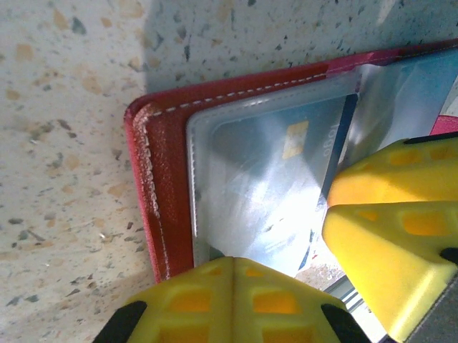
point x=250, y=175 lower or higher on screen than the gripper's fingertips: higher
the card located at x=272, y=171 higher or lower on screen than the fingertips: higher
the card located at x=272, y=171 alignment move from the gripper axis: 1.2 cm to the right; 3.3 cm up
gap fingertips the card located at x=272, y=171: 3.7 cm
